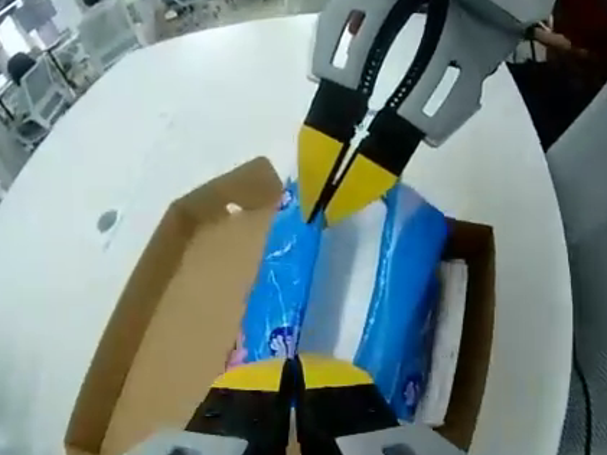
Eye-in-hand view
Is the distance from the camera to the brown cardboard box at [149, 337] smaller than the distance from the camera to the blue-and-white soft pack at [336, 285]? No.
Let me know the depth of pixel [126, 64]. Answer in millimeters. 794 millimeters.
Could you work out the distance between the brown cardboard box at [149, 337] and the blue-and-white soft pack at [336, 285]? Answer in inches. 8.7 inches.
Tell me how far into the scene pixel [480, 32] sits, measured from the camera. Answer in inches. 3.4 inches.
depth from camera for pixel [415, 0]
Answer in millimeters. 95 millimeters.
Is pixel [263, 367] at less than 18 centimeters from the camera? Yes.
